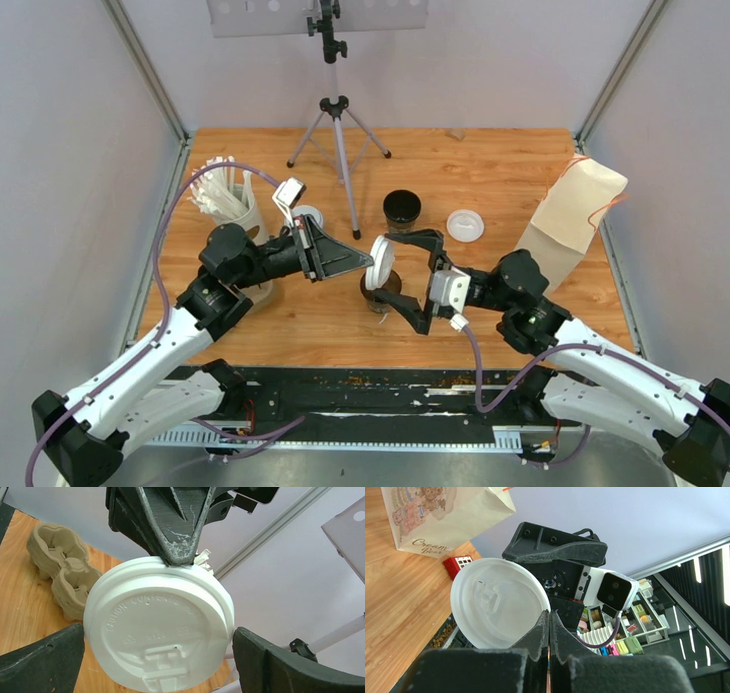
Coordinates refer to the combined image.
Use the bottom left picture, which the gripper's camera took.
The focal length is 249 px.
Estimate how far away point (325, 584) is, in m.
0.685
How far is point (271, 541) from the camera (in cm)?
86.5
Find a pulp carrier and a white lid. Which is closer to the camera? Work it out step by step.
Pulp carrier: pixel (61, 573), depth ≈ 46.1 cm
White lid: pixel (157, 625), depth ≈ 13.3 cm
Compare the depths: 13.3 < 46.1
Closer: white lid
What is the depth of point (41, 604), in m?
0.487
